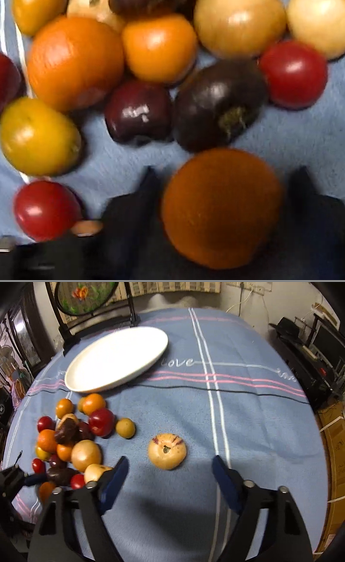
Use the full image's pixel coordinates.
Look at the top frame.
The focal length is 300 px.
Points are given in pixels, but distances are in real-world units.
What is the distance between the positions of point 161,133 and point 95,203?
0.047 m

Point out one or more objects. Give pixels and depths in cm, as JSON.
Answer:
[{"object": "large orange", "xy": [223, 209], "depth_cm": 9.2}]

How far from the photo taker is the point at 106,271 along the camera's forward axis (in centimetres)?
7.2

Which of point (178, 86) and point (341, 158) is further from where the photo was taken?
point (178, 86)

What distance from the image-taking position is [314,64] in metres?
0.112

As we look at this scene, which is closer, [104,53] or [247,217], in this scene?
[247,217]

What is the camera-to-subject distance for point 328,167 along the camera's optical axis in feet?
0.392

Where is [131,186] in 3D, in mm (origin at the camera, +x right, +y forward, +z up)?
(-19, 136, -22)

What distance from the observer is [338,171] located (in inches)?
4.64

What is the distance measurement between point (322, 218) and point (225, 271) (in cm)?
5.5

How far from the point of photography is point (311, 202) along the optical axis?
8.6 centimetres

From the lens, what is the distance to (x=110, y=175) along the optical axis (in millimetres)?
139

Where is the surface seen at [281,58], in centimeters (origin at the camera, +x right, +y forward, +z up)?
(4.5, 11.4, 3.4)

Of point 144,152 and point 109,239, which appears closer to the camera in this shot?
point 109,239

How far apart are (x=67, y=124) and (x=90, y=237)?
6.5 centimetres

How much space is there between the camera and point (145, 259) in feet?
0.408

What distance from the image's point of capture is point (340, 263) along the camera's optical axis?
65 mm

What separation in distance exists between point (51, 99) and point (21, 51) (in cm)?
8.6
